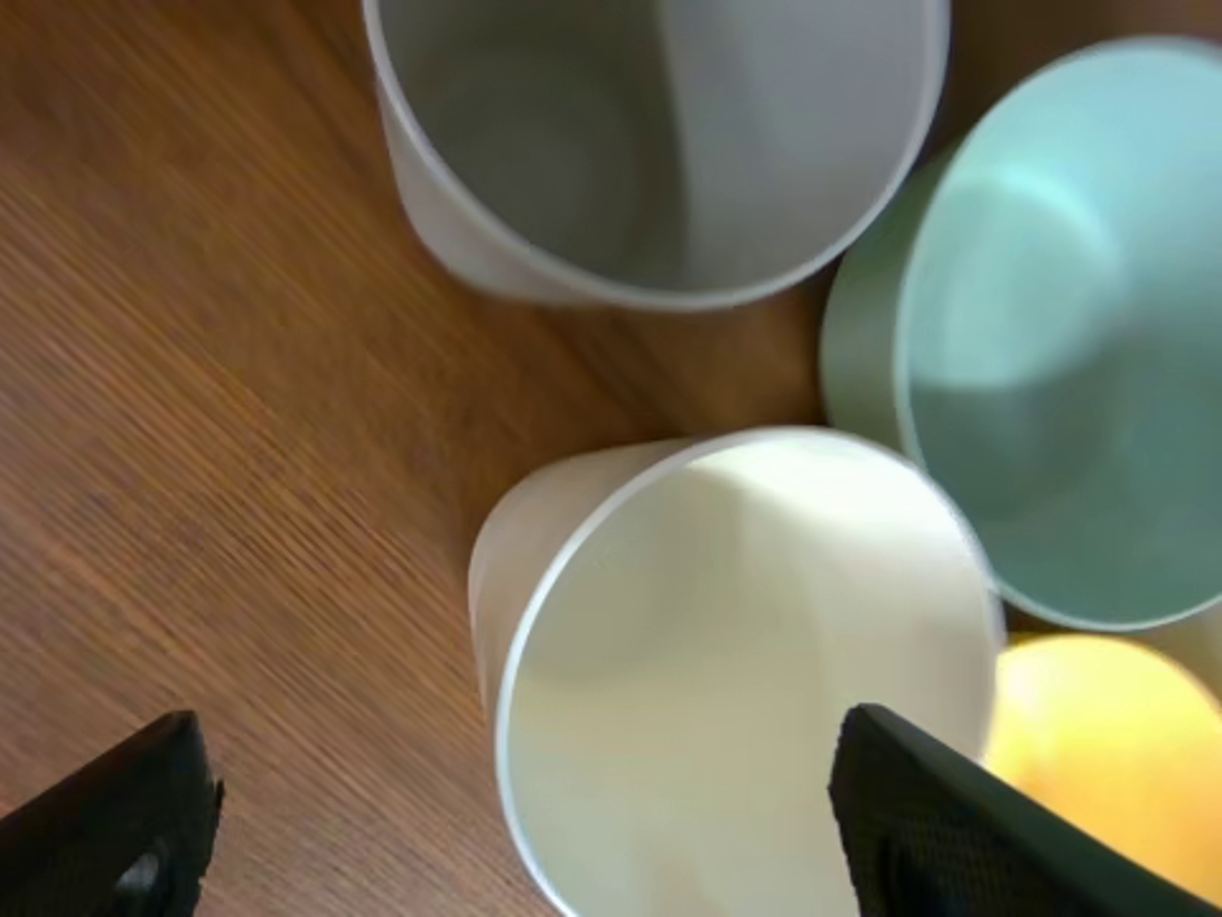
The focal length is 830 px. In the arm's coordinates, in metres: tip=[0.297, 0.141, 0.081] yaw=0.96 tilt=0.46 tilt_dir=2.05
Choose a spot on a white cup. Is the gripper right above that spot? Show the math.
White cup: pixel (729, 587)
Spot straight below the gripper: (513, 734)
Error right in the image ~ 0.066 m
Error up in the image ~ 0.000 m
Image right, in the arm's axes = (cos(yaw), sin(yaw)) = (cos(0.96), sin(0.96)) = (0.574, 0.819)
Image up, in the arm's axes = (-sin(yaw), cos(yaw)) = (-0.819, 0.574)
Move = error right * image right + error up * image up = 0.066 * (0.574, 0.819) + 0.000 * (-0.819, 0.574) = (0.038, 0.054) m
Target = tip + move = (0.297, 0.141) + (0.038, 0.054) = (0.335, 0.195) m
Distance to move = sqrt(0.038**2 + 0.054**2) = 0.066 m
Lined up (within 0.02 m)? 0.066 >= 0.02, so no
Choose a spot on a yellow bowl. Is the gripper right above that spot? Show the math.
Yellow bowl: pixel (1116, 742)
Spot straight below the gripper: (513, 734)
Error right in the image ~ 0.166 m
Error up in the image ~ -0.040 m
Image right, in the arm's axes = (cos(yaw), sin(yaw)) = (cos(0.96), sin(0.96)) = (0.574, 0.819)
Image up, in the arm's axes = (-sin(yaw), cos(yaw)) = (-0.819, 0.574)
Move = error right * image right + error up * image up = 0.166 * (0.574, 0.819) + (-0.040) * (-0.819, 0.574) = (0.128, 0.113) m
Target = tip + move = (0.297, 0.141) + (0.128, 0.113) = (0.425, 0.254) m
Distance to move = sqrt(0.128**2 + 0.113**2) = 0.171 m
Lined up (within 0.02 m)? 0.171 >= 0.02, so no
